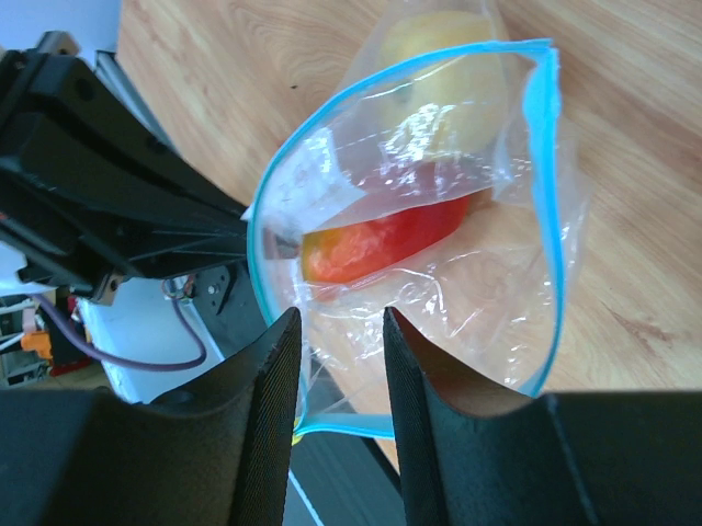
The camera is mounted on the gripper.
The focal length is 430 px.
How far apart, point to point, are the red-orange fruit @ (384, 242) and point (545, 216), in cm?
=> 7.5
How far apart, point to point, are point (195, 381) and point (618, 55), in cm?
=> 19.8
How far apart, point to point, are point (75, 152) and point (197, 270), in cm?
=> 8.7
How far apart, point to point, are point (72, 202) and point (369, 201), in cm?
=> 11.9
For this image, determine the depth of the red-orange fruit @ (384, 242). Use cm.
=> 20.0
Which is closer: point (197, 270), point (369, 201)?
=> point (369, 201)
